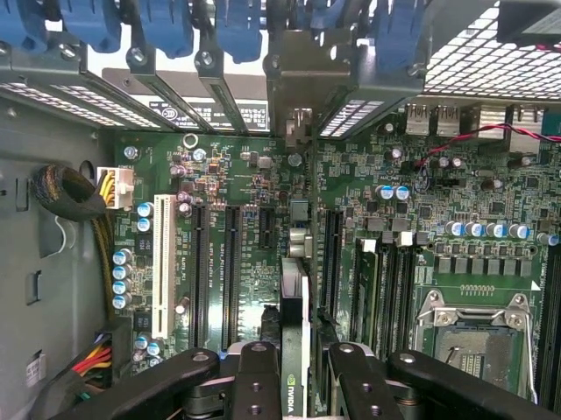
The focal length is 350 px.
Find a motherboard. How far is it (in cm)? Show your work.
Pixel: (423, 260)
Endpoints: (116, 236), (547, 266)
Span in the image = sqrt((547 - 116)**2 + (266 - 236)**2) = 432 px
Actual span ~ 27.3 cm
Depth = focal length * actual span / span in the image = 350 * 27.3 / 432 = 22.1 cm
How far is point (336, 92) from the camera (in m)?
0.114
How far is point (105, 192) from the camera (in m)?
0.182
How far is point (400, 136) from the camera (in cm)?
21.0
